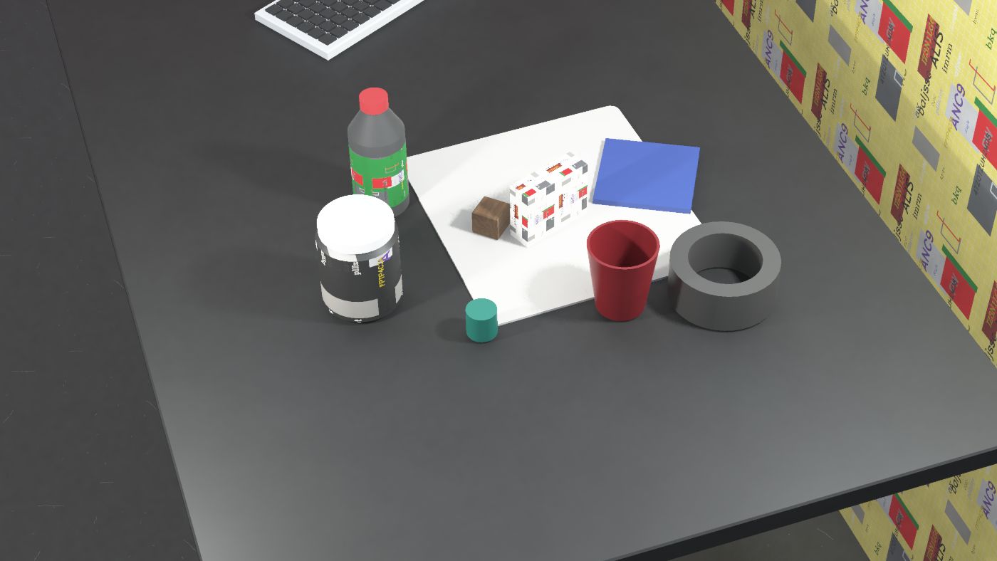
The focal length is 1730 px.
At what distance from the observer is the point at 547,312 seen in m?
1.774

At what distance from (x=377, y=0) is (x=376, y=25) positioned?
0.043 metres

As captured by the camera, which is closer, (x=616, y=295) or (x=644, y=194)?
(x=616, y=295)

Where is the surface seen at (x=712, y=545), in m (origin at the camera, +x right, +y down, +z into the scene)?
(0.196, 0.243, 1.583)

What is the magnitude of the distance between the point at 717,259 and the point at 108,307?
150.1 cm

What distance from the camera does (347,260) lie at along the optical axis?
1701mm

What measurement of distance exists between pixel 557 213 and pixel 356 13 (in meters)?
0.458

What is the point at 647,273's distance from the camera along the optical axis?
171.5 centimetres

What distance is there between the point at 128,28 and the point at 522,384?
2.550ft

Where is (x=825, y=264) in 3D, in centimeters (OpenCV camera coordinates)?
(34.5, -1.7, 182.0)

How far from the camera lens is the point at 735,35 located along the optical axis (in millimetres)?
2120

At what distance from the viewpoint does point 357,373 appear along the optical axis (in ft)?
5.628

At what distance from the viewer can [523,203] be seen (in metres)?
1.804

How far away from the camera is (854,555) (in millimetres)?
2593

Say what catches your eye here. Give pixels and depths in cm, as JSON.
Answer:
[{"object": "cylinder", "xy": [481, 320], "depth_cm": 171.9}, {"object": "jar", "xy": [359, 258], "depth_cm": 170.1}]

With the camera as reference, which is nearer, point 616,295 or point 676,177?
point 616,295

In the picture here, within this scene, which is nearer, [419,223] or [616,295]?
[616,295]

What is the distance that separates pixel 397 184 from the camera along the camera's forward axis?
1.857 m
